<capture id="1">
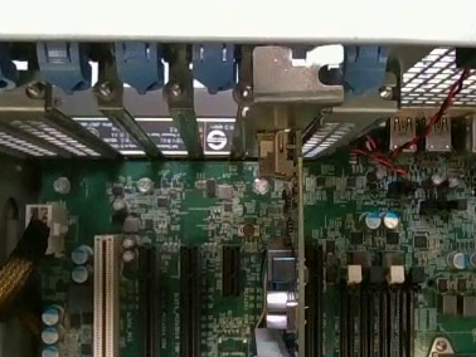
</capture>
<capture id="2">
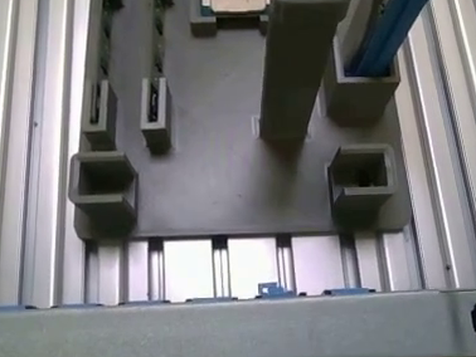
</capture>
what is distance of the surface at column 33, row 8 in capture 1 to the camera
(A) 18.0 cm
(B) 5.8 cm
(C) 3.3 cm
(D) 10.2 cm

D

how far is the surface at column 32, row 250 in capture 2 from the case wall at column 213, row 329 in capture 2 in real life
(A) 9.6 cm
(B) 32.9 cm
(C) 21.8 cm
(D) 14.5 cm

C

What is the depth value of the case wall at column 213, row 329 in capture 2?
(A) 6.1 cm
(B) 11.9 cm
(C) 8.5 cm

B

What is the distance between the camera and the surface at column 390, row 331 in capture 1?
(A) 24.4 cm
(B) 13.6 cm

A

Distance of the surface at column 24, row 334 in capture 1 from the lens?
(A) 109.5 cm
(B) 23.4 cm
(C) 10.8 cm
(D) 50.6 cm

B

